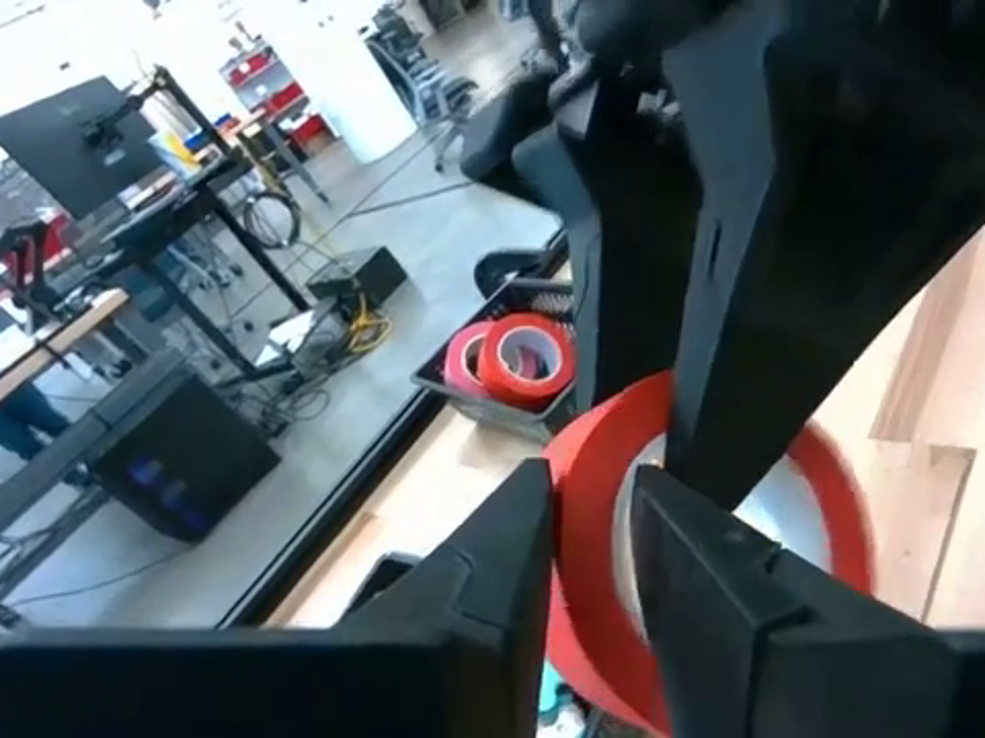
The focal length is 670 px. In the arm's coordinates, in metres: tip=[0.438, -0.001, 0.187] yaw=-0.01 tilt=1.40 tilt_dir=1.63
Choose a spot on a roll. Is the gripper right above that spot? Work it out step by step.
Roll: pixel (600, 654)
Going straight down, the gripper lands at: (592, 490)
Offset right in the picture ≈ -0.006 m
Offset up in the picture ≈ -0.020 m
Picture right, in the arm's axes = (cos(yaw), sin(yaw)) = (cos(-0.01), sin(-0.01)) = (1.000, -0.010)
Picture up, in the arm's axes = (-sin(yaw), cos(yaw)) = (0.010, 1.000)
Move = offset right × picture right + offset up × picture up = -0.006 × (1.000, -0.010) + (-0.020) × (0.010, 1.000) = (-0.006, -0.020) m
New position = tip + move = (0.438, -0.001) + (-0.006, -0.020) = (0.432, -0.021) m
Length of the move = √((-0.006)² + (-0.020)²) = 0.021 m
Lined up (within 0.02 m)? 0.021 ≥ 0.02, so no
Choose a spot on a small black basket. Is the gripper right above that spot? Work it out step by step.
Small black basket: pixel (509, 421)
Going straight down, the gripper lands at: (592, 490)
Offset right in the picture ≈ -0.089 m
Offset up in the picture ≈ 0.257 m
Picture right, in the arm's axes = (cos(yaw), sin(yaw)) = (cos(-0.01), sin(-0.01)) = (1.000, -0.010)
Picture up, in the arm's axes = (-sin(yaw), cos(yaw)) = (0.010, 1.000)
Move = offset right × picture right + offset up × picture up = -0.089 × (1.000, -0.010) + 0.257 × (0.010, 1.000) = (-0.086, 0.258) m
New position = tip + move = (0.438, -0.001) + (-0.086, 0.258) = (0.352, 0.257) m
Length of the move = √((-0.086)² + 0.258²) = 0.272 m
Lined up (within 0.02 m)? 0.272 ≥ 0.02, so no
